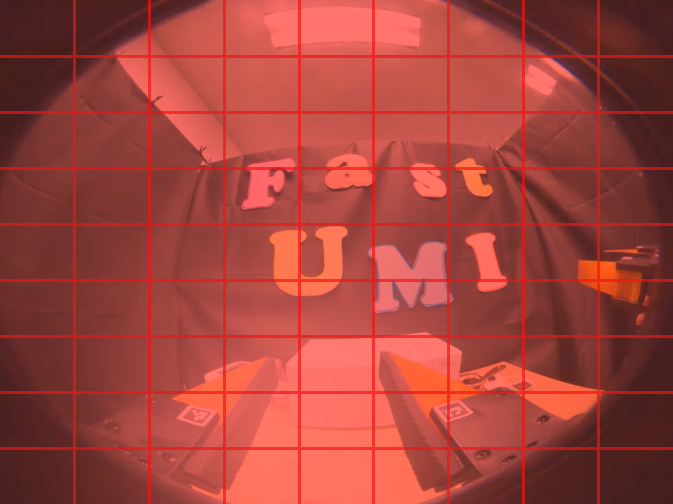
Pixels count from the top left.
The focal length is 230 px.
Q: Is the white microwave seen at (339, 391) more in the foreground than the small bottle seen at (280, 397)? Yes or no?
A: Yes
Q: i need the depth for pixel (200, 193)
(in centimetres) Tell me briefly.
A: About 108.3 centimetres.
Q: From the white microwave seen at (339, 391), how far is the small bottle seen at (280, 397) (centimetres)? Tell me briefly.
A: roughly 24.9 centimetres
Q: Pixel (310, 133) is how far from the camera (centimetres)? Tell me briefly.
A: It's about 233.0 centimetres away.
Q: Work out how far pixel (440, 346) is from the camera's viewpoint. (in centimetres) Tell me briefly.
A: 51.8 centimetres or so.
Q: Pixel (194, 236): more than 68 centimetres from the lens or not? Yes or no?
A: Yes
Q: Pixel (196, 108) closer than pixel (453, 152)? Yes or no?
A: No
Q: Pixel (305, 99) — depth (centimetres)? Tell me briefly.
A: Roughly 183.2 centimetres.
